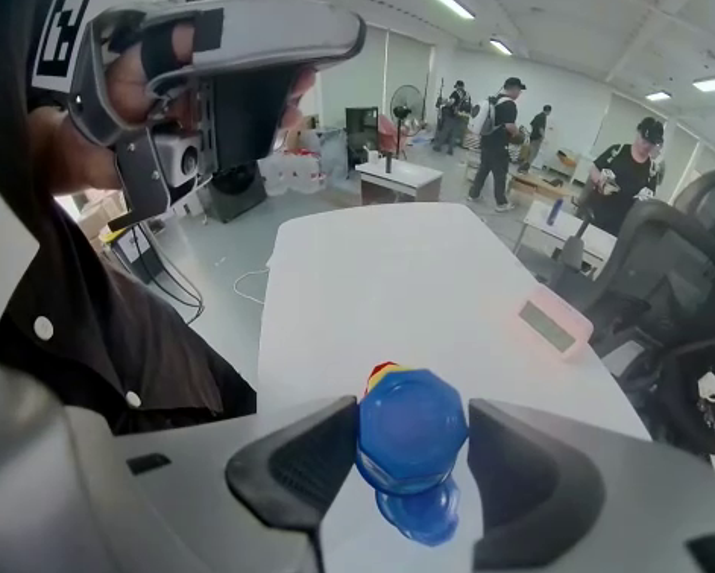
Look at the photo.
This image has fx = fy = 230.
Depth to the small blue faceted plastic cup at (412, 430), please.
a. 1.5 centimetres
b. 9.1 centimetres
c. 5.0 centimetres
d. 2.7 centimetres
b.
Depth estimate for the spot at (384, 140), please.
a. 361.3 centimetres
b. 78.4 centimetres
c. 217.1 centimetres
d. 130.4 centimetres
a.
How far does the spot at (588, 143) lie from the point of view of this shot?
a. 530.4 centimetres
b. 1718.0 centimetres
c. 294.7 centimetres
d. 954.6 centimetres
c.
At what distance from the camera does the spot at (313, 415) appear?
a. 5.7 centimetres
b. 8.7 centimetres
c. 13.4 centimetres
b.
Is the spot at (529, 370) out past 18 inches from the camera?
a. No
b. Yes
a.
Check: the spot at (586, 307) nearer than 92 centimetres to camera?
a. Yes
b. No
a.
